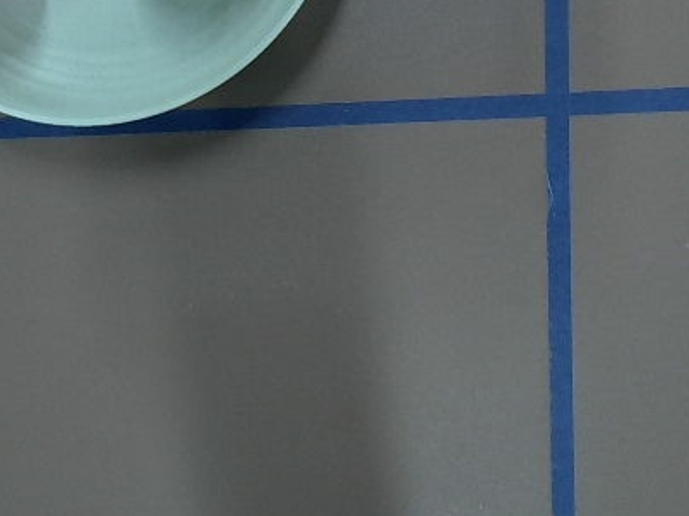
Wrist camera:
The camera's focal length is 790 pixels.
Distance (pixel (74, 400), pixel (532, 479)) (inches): 8.5
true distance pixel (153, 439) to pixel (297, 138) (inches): 6.2
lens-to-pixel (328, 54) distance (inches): 13.9
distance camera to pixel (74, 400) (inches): 14.9
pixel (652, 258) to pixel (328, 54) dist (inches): 6.6
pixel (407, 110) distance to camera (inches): 13.8
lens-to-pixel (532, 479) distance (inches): 14.2
